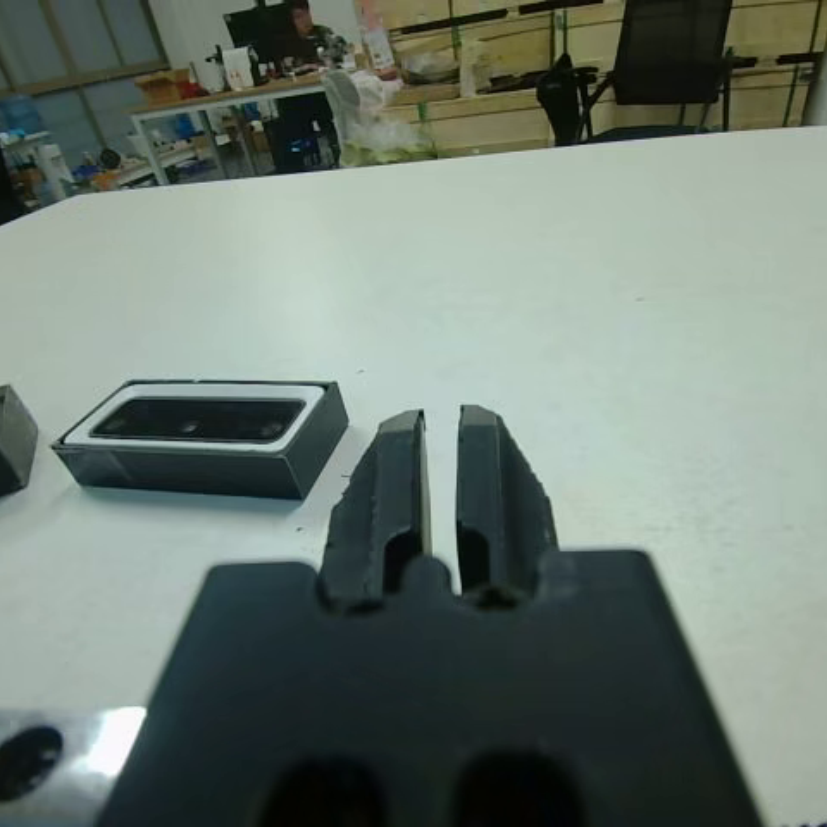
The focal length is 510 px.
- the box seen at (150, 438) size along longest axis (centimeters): 10.7
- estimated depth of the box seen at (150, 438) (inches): 7.5
